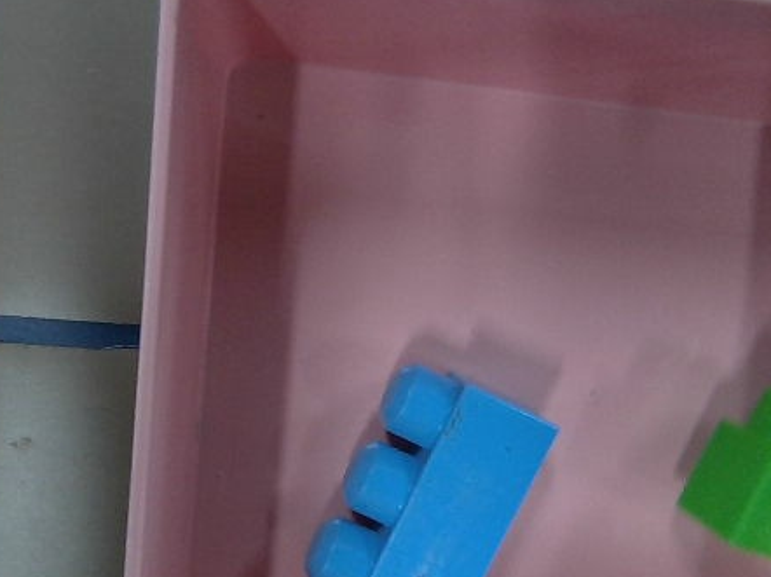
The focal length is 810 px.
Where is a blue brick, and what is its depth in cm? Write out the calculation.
Position in the image: (440, 504)
Opposite edges: (348, 471), (497, 546)
Span in pixels = sqrt((497 - 348)^2 + (546 - 471)^2) = 167 px
Real span ≈ 5.9 cm
Depth = focal length * real span / span in pixels = 810 * 5.9 / 167 = 28.6 cm
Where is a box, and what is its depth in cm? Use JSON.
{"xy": [588, 189], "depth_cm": 30.7}
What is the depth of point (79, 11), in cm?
28.5
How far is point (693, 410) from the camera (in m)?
0.323
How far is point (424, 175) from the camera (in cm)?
30.1
